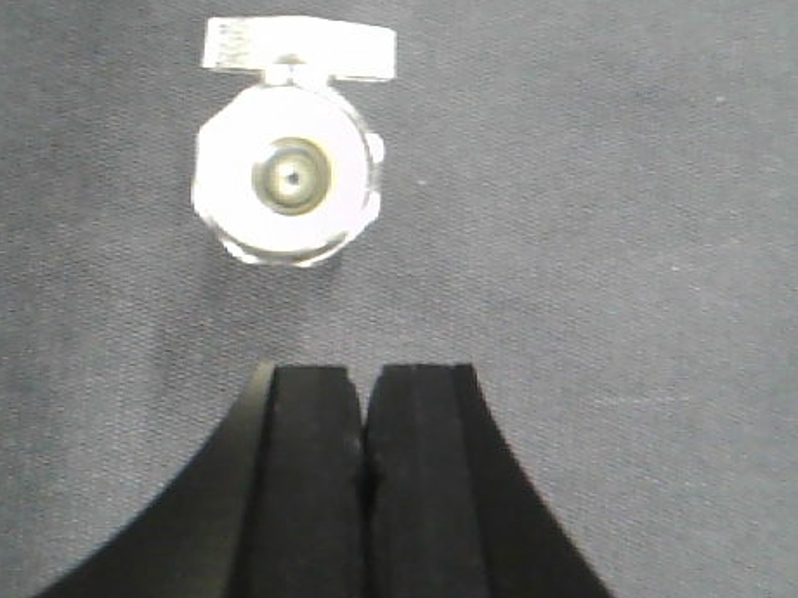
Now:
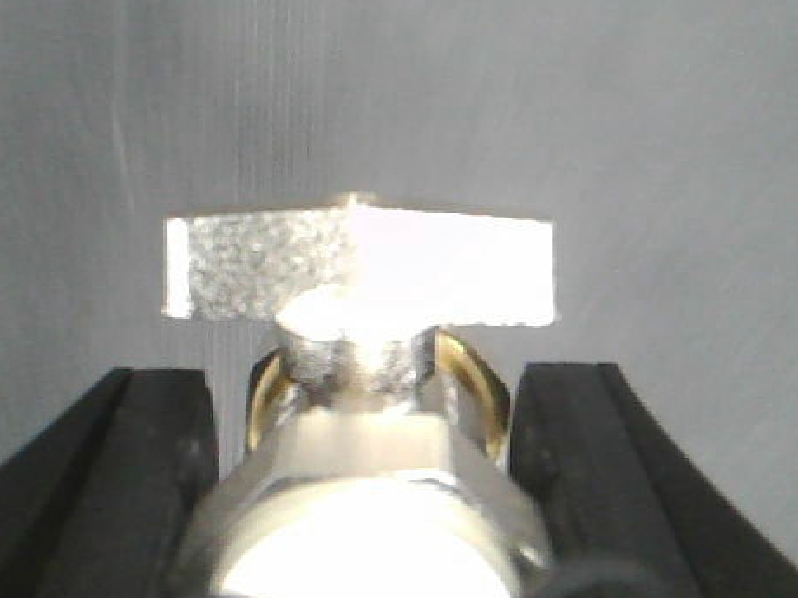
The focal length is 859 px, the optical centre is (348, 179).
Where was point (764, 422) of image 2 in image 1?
[725, 231]
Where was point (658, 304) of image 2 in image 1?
[638, 121]
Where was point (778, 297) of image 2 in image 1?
[745, 122]
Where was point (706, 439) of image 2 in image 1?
[673, 244]
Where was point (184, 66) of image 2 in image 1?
out of view
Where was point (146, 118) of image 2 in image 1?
out of view
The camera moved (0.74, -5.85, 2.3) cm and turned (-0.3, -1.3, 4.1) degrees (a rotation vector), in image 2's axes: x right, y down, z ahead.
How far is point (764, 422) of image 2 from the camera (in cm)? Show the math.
Match in image 1: (725, 231)
Lens distortion: small
Corrected for the turn = (725, 231) rotated by (0.3, 1.3, -4.1) degrees = (751, 199)
Disparity in y = 199 - 422 = -223 px
Pixels from centre = 199 - 179 = 20 px
Depth = (focal length * move down - pixels from centre * move ahead) / disparity = (859 * (-5.85) - 20 * 2.3) / (-223) = (-5025.15 - 46) / (-223) = -5071.15 / (-223) = 22.7 cm
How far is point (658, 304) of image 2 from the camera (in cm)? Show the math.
Match in image 1: (638, 121)
Lens distortion: small
Corrected for the turn = (638, 121) rotated by (0.3, 1.3, -4.1) degrees = (655, 95)
Disparity in y = 95 - 304 = -209 px
Pixels from centre = 95 - 179 = -84 px
Depth = (focal length * move down - pixels from centre * move ahead) / disparity = (859 * (-5.85) - (-84) * 2.3) / (-209) = (-5025.15 - (-193.2)) / (-209) = -4831.95 / (-209) = 23.1 cm
